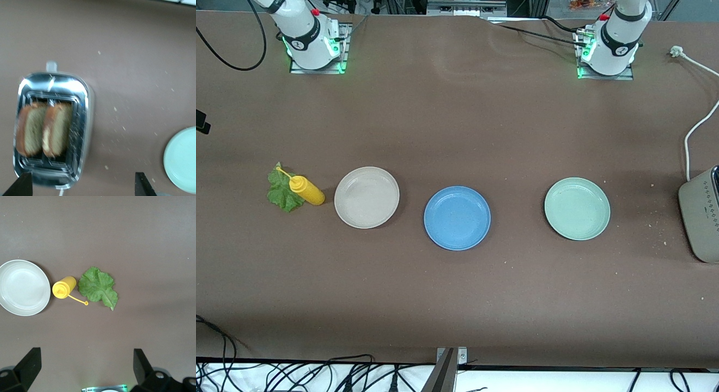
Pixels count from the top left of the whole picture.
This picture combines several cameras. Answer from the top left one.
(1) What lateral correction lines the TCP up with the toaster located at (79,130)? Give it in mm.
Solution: 22 mm to the left
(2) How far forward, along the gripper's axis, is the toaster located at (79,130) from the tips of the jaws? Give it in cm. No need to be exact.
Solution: 20 cm
